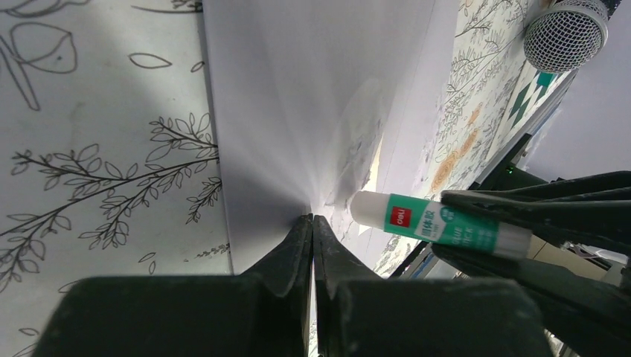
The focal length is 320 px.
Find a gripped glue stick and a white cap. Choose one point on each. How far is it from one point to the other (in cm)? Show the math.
Gripped glue stick: at (419, 219), depth ≈ 14.4 cm
White cap: at (369, 204), depth ≈ 15.4 cm
Offset in the image plane ≈ 2.2 cm
Depth offset = 15.4 − 14.4 = 1.0 cm
Distance = √(offset in the image plane² + depth offset²) = √(2.2² + 1.0²) = 2.4 cm
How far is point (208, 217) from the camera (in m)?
0.107
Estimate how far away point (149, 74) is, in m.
0.072
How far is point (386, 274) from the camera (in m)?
0.326
